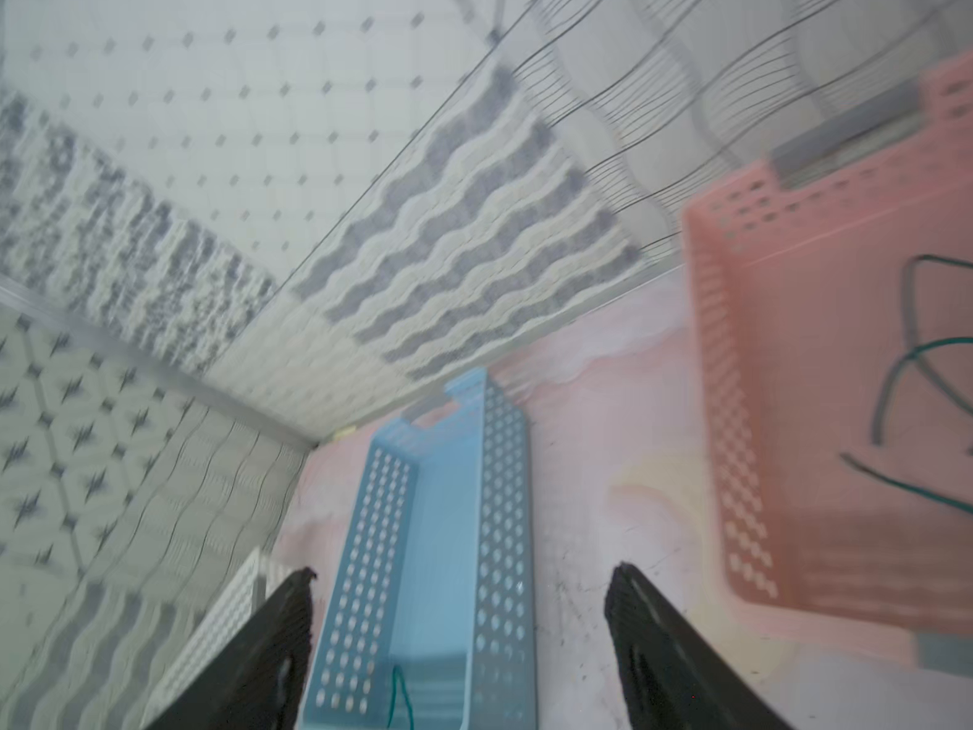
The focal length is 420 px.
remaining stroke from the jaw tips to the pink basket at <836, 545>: 104 mm
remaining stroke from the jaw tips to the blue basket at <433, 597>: 221 mm
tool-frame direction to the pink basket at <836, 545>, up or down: Down
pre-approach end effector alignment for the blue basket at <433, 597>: Left: 29 mm; down: 321 mm
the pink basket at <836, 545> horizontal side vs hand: Right
